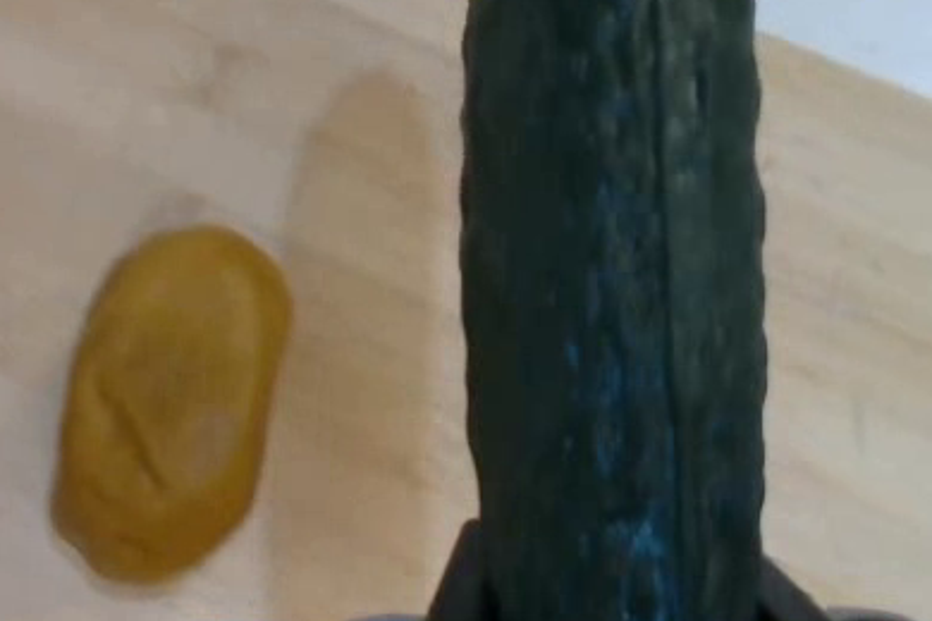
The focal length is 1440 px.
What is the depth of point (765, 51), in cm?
41.3
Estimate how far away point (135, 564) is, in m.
0.354
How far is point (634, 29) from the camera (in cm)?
14.4
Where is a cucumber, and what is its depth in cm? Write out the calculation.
Location: (612, 204)
Endpoints: (464, 296), (763, 295)
Apparent size = √((763 - 464)² + (296 - 295)²) = 299 px
Real size ≈ 3.1 cm
Depth = focal length · real size / apparent size = 1440 · 3.1 / 299 = 14.9 cm
